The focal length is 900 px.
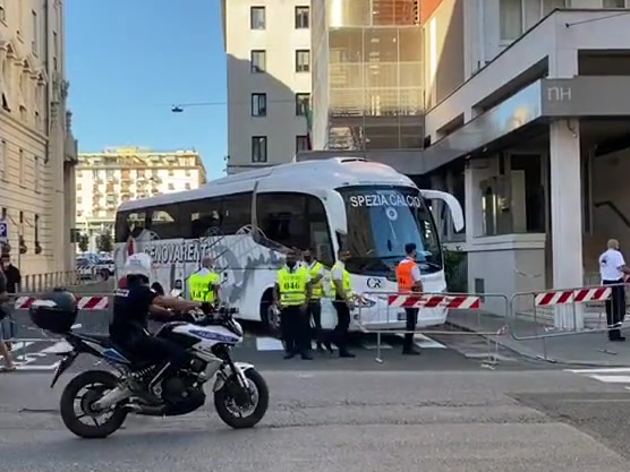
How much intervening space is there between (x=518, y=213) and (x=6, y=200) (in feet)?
81.2

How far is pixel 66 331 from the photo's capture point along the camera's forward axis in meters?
8.16

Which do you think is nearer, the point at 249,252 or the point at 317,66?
the point at 249,252

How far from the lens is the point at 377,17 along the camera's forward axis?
36.8m

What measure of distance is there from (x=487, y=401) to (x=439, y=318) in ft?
24.1

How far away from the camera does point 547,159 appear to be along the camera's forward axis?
26362mm

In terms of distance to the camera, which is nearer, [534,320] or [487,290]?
[534,320]

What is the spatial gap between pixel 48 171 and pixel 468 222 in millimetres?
30067

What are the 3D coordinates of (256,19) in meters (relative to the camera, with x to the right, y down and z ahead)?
(-4.16, -15.41, 64.26)

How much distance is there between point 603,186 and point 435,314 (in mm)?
10981

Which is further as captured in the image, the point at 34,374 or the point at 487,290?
the point at 487,290

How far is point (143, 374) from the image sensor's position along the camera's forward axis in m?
8.12

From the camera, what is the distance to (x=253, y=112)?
62047 mm

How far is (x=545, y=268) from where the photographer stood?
22.9 meters

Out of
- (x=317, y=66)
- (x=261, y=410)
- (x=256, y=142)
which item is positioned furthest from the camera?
(x=256, y=142)

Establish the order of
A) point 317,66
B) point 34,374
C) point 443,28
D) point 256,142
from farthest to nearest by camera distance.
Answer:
point 256,142, point 317,66, point 443,28, point 34,374

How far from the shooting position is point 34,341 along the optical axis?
15.2 m

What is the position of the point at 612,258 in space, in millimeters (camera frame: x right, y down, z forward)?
(5331, 407, 16666)

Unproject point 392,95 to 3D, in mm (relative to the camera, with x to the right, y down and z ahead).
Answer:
(3028, -5508, 35739)

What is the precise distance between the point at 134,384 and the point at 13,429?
4.78ft

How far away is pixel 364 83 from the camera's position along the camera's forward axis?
36102 mm

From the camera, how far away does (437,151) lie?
29.9 m

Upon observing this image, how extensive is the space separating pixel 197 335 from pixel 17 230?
37320mm
